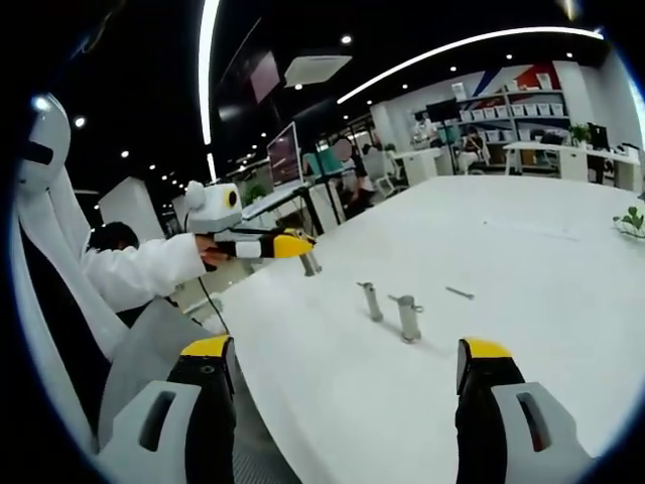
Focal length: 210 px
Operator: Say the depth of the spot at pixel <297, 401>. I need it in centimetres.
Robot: 20.6
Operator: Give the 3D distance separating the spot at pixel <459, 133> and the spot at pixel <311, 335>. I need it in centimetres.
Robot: 535.7
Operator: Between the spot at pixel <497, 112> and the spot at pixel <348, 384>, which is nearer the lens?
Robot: spot at pixel <348, 384>
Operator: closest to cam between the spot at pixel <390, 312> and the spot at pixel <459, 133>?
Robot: spot at pixel <390, 312>
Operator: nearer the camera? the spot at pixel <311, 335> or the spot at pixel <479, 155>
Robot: spot at pixel <311, 335>
